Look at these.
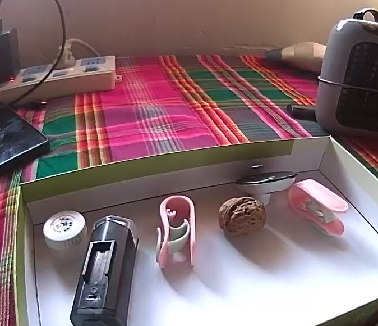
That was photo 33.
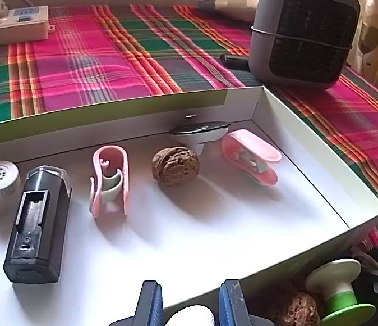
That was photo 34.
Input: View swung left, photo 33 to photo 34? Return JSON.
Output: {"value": "no"}
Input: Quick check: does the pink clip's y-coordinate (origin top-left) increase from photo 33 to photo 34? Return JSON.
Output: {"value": "no"}
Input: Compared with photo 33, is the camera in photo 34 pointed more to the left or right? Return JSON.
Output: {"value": "right"}
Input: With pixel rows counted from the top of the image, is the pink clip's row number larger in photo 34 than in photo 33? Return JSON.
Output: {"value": "no"}
